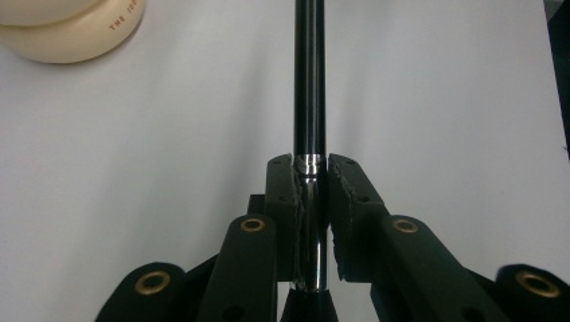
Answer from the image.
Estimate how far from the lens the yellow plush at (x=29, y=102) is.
I can't answer that: there isn't a yellow plush in the photo.
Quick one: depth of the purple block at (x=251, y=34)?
I can't see the purple block here.
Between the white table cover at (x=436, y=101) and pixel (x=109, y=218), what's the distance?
22.3 centimetres
